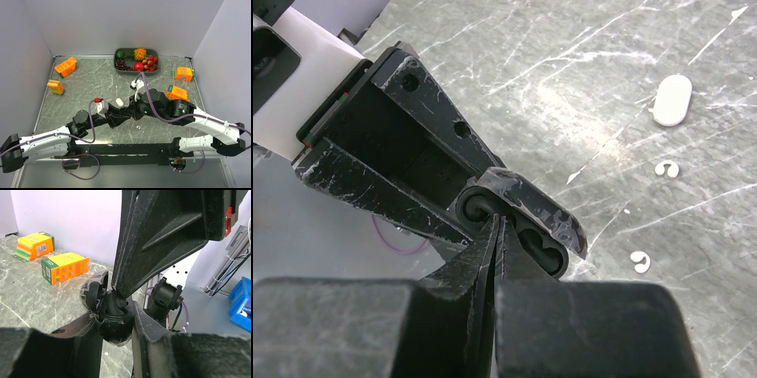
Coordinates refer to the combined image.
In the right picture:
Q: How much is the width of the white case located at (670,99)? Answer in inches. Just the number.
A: 1.6
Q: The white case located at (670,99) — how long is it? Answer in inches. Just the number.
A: 2.7
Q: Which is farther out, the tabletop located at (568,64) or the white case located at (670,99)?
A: tabletop
